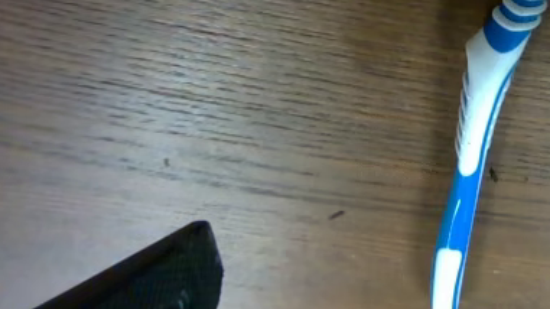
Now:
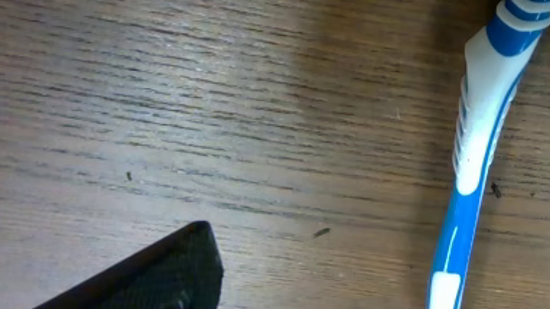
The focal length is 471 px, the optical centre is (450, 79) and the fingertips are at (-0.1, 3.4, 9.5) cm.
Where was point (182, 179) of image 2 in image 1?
[214, 166]
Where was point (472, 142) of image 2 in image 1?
[472, 129]
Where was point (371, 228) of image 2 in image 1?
[382, 211]
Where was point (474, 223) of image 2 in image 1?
[473, 204]
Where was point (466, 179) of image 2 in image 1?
[467, 164]
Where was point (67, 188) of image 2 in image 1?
[110, 174]
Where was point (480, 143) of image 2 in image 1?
[479, 128]
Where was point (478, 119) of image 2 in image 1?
[477, 108]
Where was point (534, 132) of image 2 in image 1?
[527, 121]
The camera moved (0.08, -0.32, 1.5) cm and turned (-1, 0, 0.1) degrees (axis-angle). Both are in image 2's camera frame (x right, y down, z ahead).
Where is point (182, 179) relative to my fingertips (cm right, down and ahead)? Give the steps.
Same point in image 1: (214, 166)
Lens distortion: small
With the camera's turn undone = (214, 166) rotated by (1, 0, -0.1) degrees = (215, 158)
Shift in x = 215 - 182 = 33 px
Pixels from centre = 215 - 450 = -235 px
Depth = (focal length * move right - pixels from centre * move ahead) / shift = (471 * 0.08 - (-235) * 1.5) / 33 = (37.68 - (-352.5)) / 33 = 390.18 / 33 = 11.8 cm
Right of the camera = (x - centre x) * depth / focal length = (182 - 450) * 11.8 / 471 = -6.7 cm
Down from the camera = (y - centre y) * depth / focal length = (179 - 79) * 11.8 / 471 = 2.5 cm
Offset = (right, down, depth) - fingertips = (-6.7, 2.5, 11.8) - (-0.1, 3.4, 9.5) = (-6.6, -0.9, 2.3) cm
Is that point where the fingertips would close? no
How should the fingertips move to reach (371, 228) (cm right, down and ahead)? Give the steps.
Same point in image 1: (382, 211)
Lens distortion: small
With the camera's turn undone = (382, 211) rotated by (1, 0, -0.1) degrees = (383, 202)
Shift in y = 202 - 228 = -26 px
Pixels from centre = 202 - 79 = 123 px
Depth = (focal length * move down - pixels from centre * move ahead) / shift = (471 * (-0.32) - 123 * 1.5) / (-26) = (-150.72 - 184.5) / (-26) = -335.22 / (-26) = 12.9 cm
Right of the camera = (x - centre x) * depth / focal length = (371 - 450) * 12.9 / 471 = -2.2 cm
Down from the camera = (y - centre y) * depth / focal length = (228 - 79) * 12.9 / 471 = 4.1 cm
Offset = (right, down, depth) - fingertips = (-2.2, 4.1, 12.9) - (-0.1, 3.4, 9.5) = (-2.1, 0.7, 3.4) cm
Is that point where the fingertips would close? no
